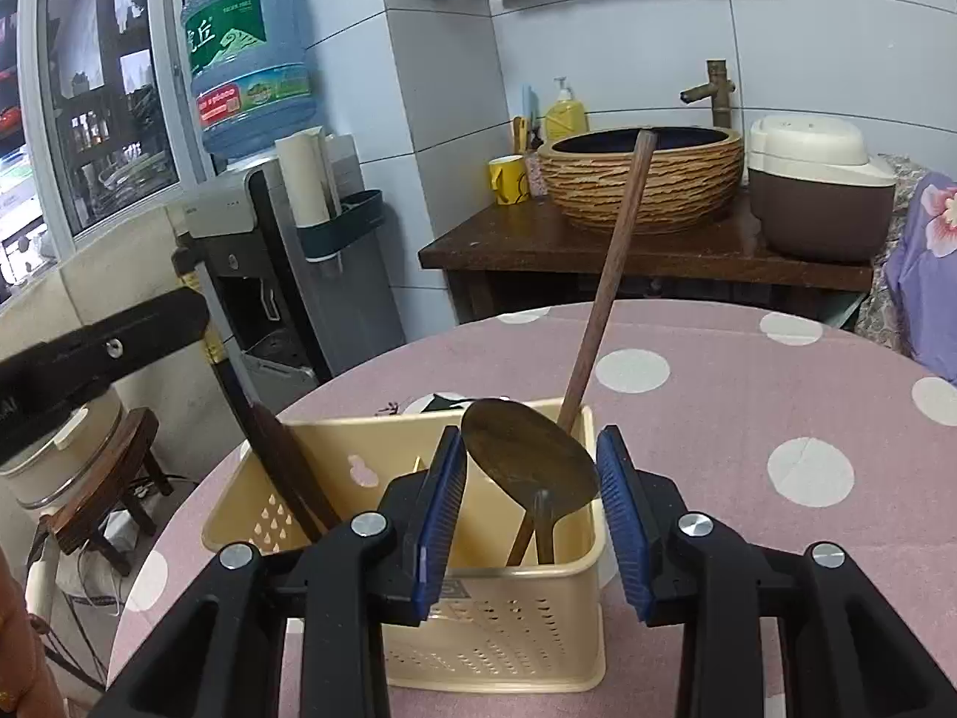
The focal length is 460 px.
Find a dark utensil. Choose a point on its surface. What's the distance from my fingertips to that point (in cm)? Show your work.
Where the fingertips would meet: at (535, 449), depth ≈ 12.9 cm
Dark utensil: at (528, 454), depth ≈ 11.7 cm
Ahead = object depth - fingertip depth = 11.7 - 12.9 = -1.2 cm
Right of the fingertips ≈ -0.2 cm
Down from the fingertips ≈ -0.2 cm
Straight-line distance = √(ahead² + right² + down²) = √((-1.2)² + (-0.2)² + (-0.2)²) = 1.2 cm
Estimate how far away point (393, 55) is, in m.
0.72
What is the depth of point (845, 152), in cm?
44.9
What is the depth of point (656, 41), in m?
0.87
